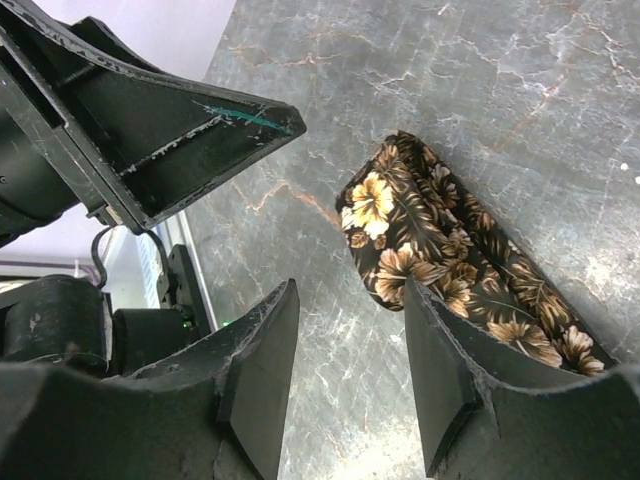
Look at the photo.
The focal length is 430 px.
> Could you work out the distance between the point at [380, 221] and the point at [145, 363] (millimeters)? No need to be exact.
The 3D distance between the point at [380, 221] and the point at [145, 363] comes to 266 mm.
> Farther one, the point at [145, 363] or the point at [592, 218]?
Of the point at [145, 363] and the point at [592, 218], the one sitting further away is the point at [145, 363].
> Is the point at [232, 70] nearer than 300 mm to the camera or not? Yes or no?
no
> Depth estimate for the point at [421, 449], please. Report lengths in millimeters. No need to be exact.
Relative to the camera, the point at [421, 449] sits at a depth of 204 mm.
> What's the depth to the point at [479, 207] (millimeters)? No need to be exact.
The distance from the camera to the point at [479, 207] is 189 mm.
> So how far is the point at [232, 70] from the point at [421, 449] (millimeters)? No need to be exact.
In the real scene, the point at [232, 70] and the point at [421, 449] are separated by 364 mm, point to point.
